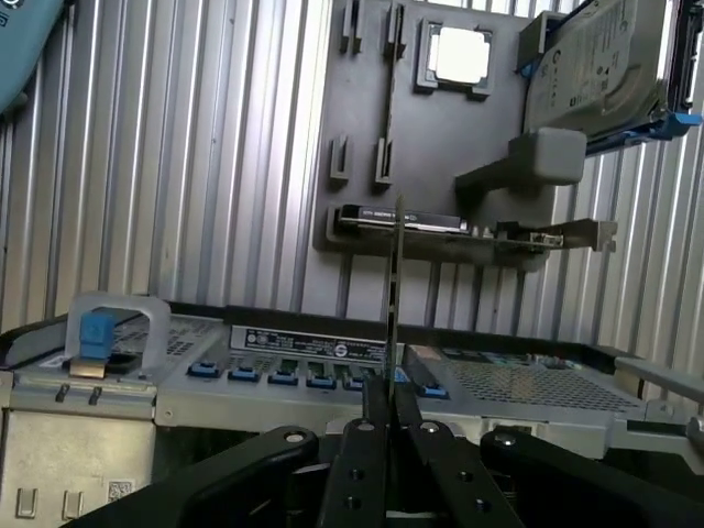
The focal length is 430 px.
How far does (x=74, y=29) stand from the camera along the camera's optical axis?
0.34 metres

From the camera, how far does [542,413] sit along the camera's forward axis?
0.754 ft

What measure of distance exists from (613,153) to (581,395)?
9.73 inches

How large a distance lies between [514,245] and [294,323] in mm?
180

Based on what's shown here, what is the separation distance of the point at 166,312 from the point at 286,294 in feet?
0.48

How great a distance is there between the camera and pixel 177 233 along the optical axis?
0.36 meters

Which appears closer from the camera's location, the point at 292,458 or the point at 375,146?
the point at 292,458

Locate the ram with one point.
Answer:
(393, 285)

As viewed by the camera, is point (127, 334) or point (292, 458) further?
point (127, 334)

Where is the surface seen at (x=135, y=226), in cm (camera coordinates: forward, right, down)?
(35.5, -17.7, -3.6)

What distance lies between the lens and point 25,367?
20.0cm

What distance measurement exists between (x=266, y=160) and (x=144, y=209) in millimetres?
108

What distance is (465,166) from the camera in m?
0.37

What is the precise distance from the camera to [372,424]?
0.369 ft

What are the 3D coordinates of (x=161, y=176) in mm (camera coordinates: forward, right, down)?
(355, -156, -76)

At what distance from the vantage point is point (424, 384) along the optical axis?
0.814 ft

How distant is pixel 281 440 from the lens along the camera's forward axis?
100 mm

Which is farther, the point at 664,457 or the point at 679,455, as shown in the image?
the point at 664,457
